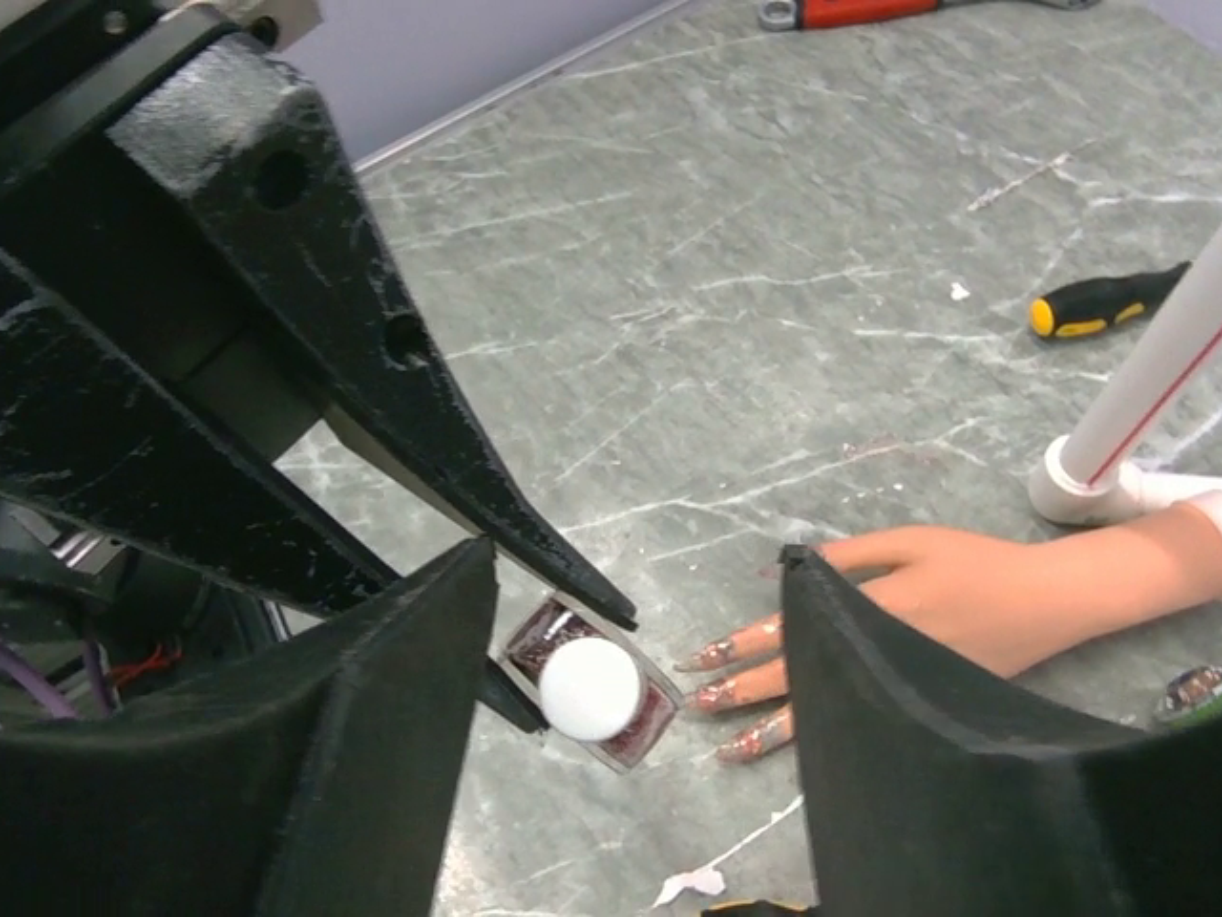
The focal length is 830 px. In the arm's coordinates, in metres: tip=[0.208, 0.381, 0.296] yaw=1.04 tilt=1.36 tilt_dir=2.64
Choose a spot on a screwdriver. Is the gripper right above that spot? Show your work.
Screwdriver: at (1095, 304)
Where the gripper would land: (731, 770)
Error right in the image: about 0.213 m
Error up in the image: about 0.236 m
Image right, in the arm's axes = (cos(yaw), sin(yaw)) = (cos(1.04), sin(1.04)) = (0.506, 0.862)
Image up, in the arm's axes = (-sin(yaw), cos(yaw)) = (-0.862, 0.506)
Move = error right * image right + error up * image up = 0.213 * (0.506, 0.862) + 0.236 * (-0.862, 0.506) = (-0.096, 0.303) m
Target = tip + move = (0.208, 0.381) + (-0.096, 0.303) = (0.112, 0.684) m
Distance to move = sqrt((-0.096)^2 + 0.303^2) = 0.318 m
Lined up (within 0.02 m)? 0.318 >= 0.02, so no
